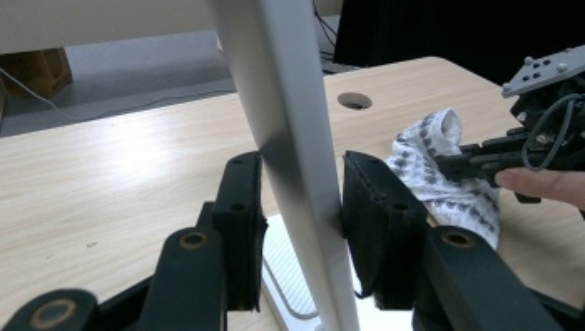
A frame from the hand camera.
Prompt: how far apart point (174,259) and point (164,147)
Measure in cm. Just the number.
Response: 37.6

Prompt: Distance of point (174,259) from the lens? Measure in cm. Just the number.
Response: 6.3

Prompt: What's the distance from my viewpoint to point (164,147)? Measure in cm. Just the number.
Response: 41.5

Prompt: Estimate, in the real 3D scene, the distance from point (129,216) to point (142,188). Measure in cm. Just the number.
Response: 3.8

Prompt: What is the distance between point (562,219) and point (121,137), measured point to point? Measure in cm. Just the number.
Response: 48.3

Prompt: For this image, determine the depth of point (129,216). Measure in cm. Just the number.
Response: 33.2

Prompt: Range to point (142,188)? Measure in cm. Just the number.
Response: 36.1

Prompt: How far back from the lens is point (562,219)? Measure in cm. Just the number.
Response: 37.3

